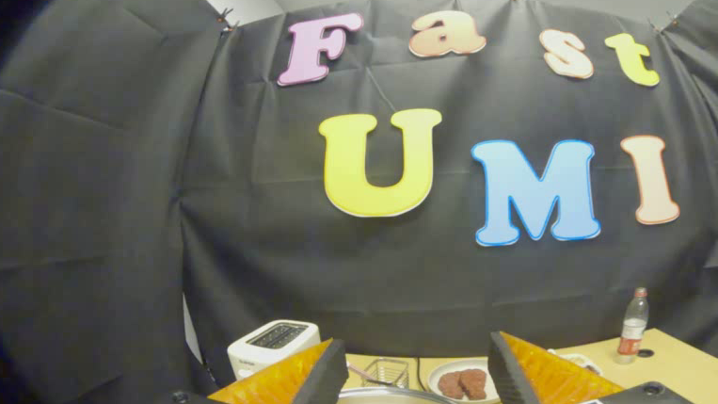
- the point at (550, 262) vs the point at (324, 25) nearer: the point at (550, 262)
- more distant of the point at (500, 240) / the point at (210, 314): the point at (210, 314)
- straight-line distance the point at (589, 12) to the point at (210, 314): 194.7 centimeters
